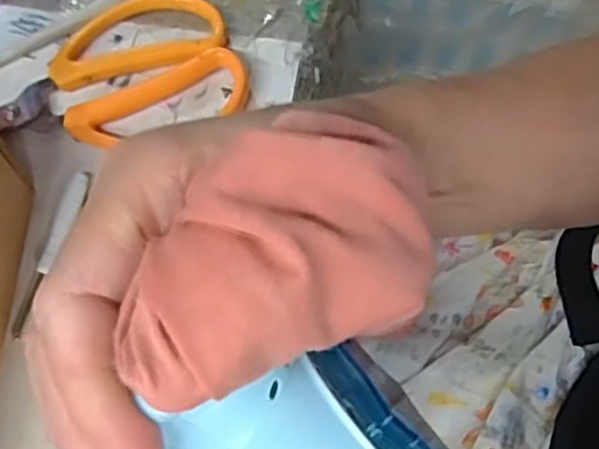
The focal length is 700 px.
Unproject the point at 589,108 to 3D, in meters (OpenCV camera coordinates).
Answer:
(0.111, -0.044, 0.265)

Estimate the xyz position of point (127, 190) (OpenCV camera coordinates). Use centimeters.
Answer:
(-4.0, -0.8, 16.3)

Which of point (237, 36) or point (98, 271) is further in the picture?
point (237, 36)

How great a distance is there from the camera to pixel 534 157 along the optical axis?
252mm

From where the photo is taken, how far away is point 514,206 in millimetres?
259

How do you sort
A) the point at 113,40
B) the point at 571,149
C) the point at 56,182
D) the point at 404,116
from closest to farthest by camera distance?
the point at 404,116 → the point at 571,149 → the point at 56,182 → the point at 113,40

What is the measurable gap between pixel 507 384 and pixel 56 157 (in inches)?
11.49

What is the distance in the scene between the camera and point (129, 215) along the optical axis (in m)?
0.16

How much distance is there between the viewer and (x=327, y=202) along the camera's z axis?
6.10 inches

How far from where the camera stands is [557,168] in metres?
0.26

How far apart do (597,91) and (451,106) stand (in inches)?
3.04

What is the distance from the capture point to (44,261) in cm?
33.5

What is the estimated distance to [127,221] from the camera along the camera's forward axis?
0.16 metres

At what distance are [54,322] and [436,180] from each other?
0.13 meters

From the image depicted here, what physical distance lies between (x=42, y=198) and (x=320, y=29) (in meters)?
0.17

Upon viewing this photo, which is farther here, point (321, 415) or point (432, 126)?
point (432, 126)

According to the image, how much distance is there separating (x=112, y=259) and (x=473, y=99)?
0.14 metres

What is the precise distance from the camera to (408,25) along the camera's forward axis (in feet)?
1.67

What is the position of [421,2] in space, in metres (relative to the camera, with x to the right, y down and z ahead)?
(0.084, -0.153, 0.482)

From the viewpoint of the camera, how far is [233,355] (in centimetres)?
14.1

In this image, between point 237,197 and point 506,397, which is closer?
point 237,197

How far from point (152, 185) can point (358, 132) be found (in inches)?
2.00

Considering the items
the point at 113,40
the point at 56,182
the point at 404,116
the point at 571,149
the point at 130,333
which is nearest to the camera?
the point at 130,333
